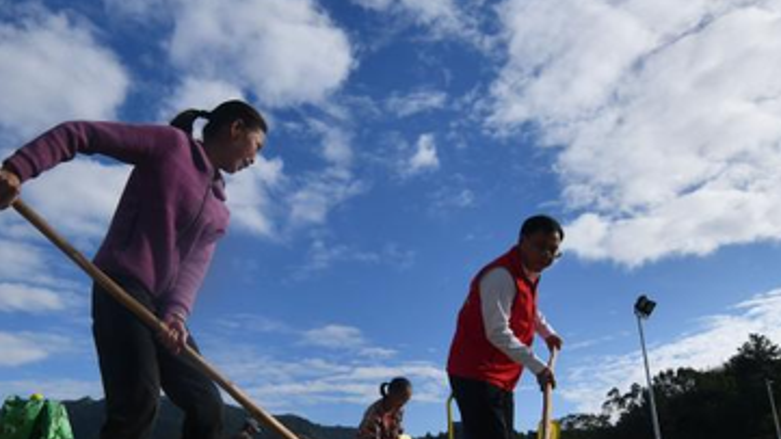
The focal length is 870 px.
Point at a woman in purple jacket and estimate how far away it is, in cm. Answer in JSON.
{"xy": [159, 282], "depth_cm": 305.9}
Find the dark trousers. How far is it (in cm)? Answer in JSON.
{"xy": [139, 411], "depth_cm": 281.9}
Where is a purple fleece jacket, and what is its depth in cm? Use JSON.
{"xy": [148, 204], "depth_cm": 306.5}
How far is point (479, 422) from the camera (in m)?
3.954
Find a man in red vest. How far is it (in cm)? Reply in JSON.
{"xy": [500, 347], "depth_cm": 391.4}
